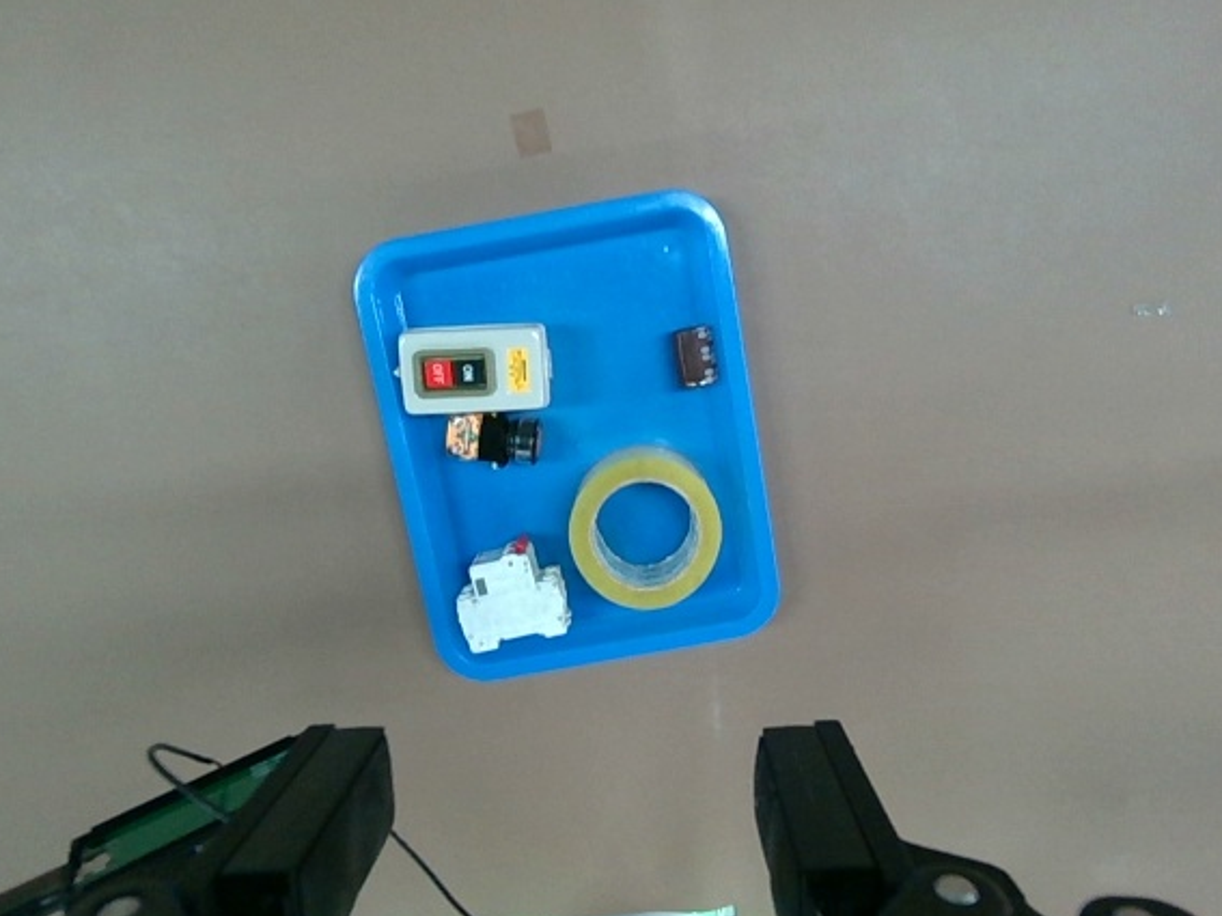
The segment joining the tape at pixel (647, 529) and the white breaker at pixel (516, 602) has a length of 11.6 centimeters.
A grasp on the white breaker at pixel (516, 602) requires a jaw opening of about 8.0 centimeters.
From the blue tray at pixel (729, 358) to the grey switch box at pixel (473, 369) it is 18.1 centimeters.
